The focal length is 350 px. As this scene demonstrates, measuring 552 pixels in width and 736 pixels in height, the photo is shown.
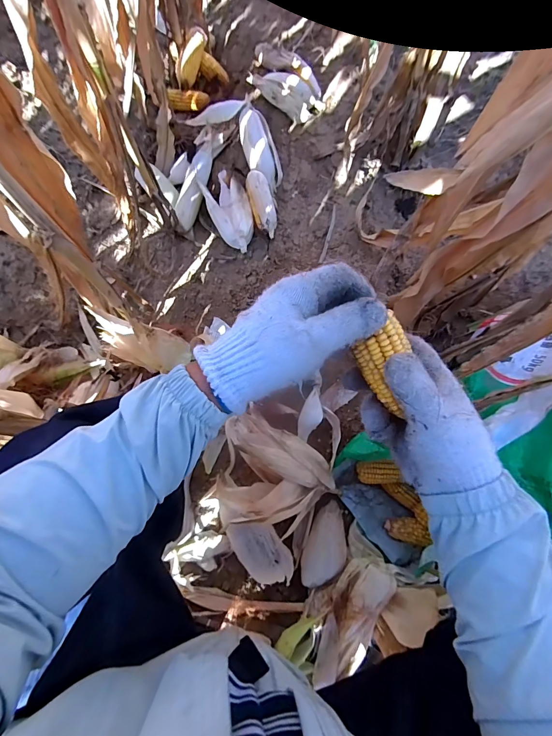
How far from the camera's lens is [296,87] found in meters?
0.960

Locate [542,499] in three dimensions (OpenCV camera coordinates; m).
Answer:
(0.352, 0.174, 0.462)

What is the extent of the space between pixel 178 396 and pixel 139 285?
2.390ft

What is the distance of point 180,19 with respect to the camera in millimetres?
992

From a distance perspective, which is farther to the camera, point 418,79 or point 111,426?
point 418,79

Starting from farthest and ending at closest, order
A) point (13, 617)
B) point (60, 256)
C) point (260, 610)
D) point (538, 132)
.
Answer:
1. point (260, 610)
2. point (60, 256)
3. point (538, 132)
4. point (13, 617)

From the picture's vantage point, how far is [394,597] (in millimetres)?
603

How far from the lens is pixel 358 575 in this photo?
0.623 meters

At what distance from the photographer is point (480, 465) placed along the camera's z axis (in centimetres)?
25.8

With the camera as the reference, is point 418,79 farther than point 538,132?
Yes

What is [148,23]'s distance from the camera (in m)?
0.740

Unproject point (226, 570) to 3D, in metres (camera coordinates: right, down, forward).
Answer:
(-0.097, 0.397, 0.684)

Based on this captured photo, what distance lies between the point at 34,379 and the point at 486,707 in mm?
806

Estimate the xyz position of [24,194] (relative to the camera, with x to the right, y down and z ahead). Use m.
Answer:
(-0.324, -0.223, 0.449)

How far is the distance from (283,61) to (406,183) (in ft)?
2.627

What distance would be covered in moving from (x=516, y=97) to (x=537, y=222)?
15.4cm

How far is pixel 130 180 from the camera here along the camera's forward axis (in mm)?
694

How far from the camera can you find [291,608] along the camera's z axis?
2.144 ft

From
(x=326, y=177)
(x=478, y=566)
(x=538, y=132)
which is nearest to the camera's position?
(x=478, y=566)

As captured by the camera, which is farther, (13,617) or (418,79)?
(418,79)

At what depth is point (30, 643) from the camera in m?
0.218

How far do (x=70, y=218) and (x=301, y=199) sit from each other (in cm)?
61.5

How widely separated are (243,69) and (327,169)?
0.426m
